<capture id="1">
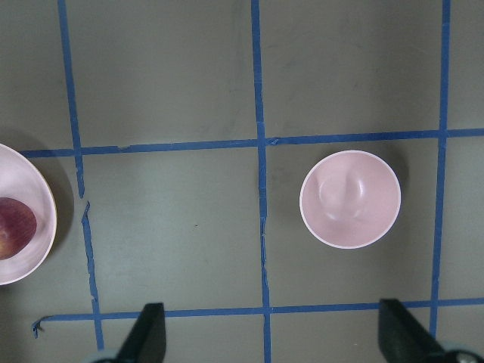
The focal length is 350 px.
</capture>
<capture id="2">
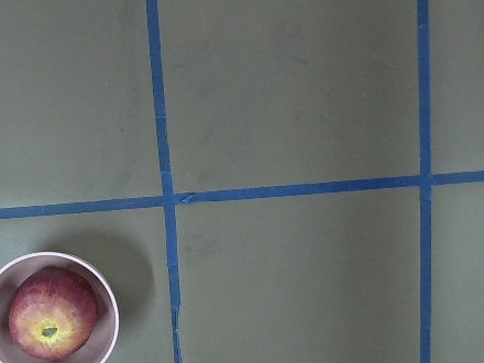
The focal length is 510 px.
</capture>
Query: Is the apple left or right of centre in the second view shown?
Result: Left.
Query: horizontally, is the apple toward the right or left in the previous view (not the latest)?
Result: Left.
